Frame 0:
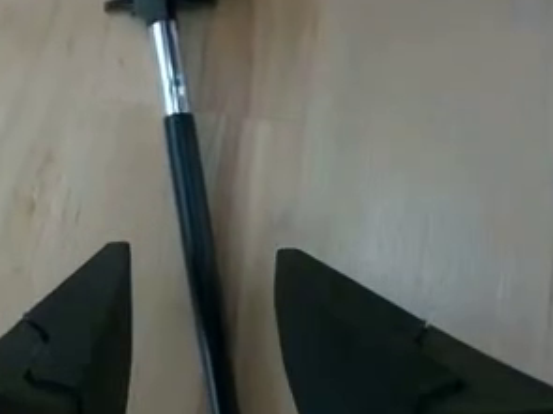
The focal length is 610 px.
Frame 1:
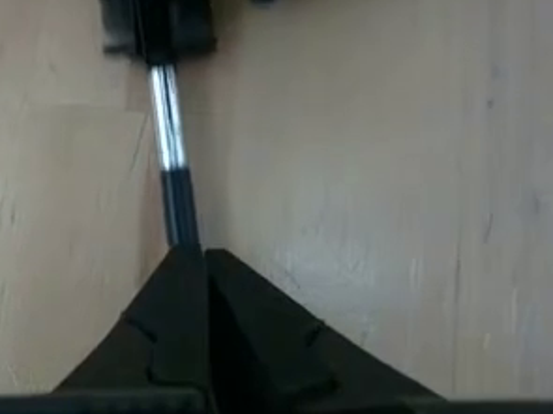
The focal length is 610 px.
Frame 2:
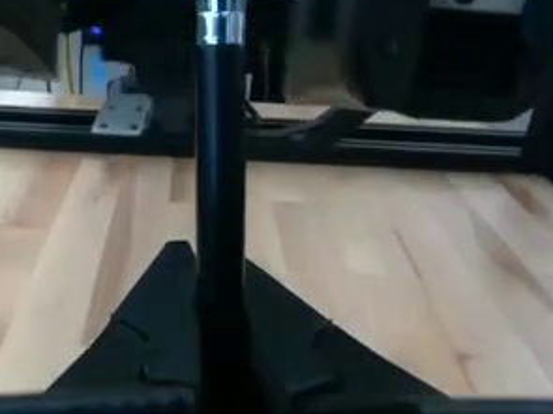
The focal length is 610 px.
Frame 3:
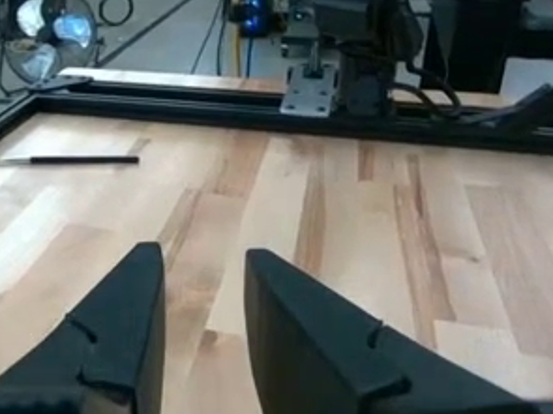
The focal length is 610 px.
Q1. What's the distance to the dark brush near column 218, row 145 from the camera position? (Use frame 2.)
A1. about 8.5 centimeters

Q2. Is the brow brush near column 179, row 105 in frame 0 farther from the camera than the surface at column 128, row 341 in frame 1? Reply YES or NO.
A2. YES

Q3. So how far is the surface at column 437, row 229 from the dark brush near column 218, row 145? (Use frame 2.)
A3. about 45.6 centimeters

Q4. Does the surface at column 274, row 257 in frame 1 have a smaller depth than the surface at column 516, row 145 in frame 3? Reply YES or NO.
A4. YES

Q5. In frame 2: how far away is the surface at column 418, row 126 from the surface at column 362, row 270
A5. about 27.2 centimeters

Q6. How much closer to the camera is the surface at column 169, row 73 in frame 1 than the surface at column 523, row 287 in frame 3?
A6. 30.9 centimeters

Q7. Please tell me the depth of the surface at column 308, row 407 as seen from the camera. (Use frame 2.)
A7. about 6.1 centimeters

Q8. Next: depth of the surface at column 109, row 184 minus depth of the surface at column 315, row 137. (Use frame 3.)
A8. about -12.0 centimeters

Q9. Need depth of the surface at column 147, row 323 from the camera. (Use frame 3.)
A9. about 7.5 centimeters

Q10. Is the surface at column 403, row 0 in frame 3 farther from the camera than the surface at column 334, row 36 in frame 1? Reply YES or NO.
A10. YES

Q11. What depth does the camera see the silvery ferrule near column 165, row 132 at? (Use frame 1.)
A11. about 12.1 centimeters

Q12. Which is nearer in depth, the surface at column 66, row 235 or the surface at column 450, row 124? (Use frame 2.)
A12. the surface at column 66, row 235

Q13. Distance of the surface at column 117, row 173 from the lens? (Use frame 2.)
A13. about 54.2 centimeters

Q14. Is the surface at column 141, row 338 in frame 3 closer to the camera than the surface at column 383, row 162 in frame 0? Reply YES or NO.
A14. YES

